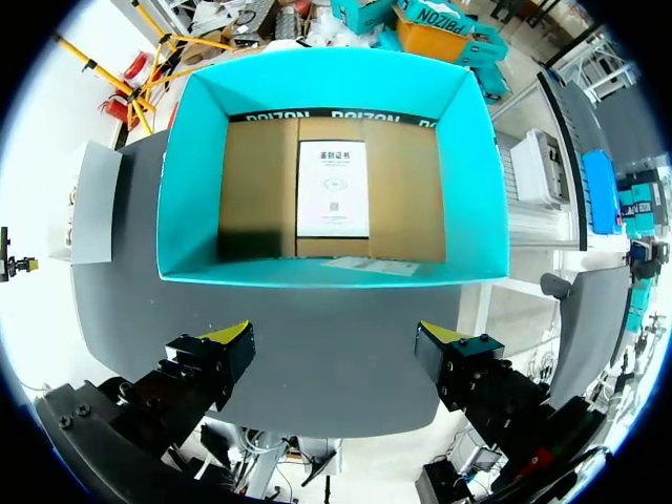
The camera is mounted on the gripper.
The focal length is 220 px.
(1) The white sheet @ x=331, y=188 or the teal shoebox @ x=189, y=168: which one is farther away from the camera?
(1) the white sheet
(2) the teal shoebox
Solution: 1
